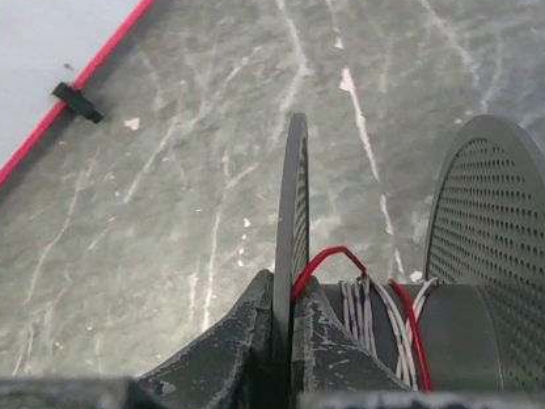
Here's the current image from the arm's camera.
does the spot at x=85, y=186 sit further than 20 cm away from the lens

Yes

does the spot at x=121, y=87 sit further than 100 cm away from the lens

No

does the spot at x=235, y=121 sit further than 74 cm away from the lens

No

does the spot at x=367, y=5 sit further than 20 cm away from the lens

Yes

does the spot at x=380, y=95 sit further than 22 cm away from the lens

Yes

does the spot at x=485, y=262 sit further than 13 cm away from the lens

Yes

